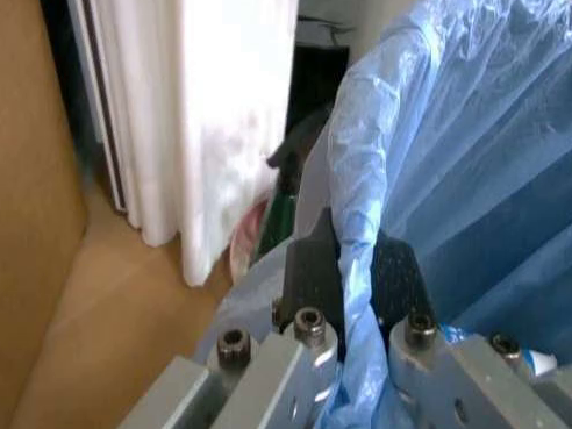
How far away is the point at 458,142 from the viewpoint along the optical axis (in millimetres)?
179

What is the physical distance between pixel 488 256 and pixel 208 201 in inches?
13.59

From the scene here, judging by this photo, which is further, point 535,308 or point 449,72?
point 535,308

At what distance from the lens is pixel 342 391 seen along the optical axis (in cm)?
9.0

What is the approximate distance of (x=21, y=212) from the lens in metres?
0.397

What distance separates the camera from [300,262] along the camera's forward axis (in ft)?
0.349

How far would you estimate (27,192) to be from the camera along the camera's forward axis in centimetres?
40.3

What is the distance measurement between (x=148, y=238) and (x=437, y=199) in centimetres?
46.9

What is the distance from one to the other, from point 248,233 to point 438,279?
34.7 centimetres

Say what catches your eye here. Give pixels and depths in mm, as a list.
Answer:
- light blue liner [488, 171]: 190 mm

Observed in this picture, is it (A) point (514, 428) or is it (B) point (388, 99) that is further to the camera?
(B) point (388, 99)

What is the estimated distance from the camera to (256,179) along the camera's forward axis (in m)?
0.526

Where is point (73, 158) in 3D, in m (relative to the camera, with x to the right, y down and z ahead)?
(-0.271, -0.053, 0.503)

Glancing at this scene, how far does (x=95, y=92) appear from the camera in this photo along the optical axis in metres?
0.492

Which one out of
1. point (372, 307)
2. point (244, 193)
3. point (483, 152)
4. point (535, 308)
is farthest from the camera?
point (244, 193)

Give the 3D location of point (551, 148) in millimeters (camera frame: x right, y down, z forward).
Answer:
(133, -25, 179)

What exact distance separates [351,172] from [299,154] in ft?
1.043

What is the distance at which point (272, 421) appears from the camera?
6.9 cm
